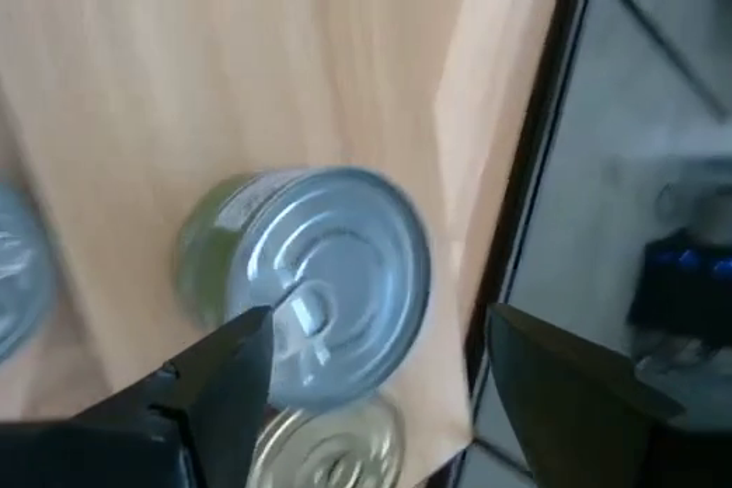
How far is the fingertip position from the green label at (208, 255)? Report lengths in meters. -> 0.086 m
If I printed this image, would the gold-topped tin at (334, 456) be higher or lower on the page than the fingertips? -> lower
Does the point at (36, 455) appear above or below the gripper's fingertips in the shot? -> below
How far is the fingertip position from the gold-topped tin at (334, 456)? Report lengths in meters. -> 0.124 m
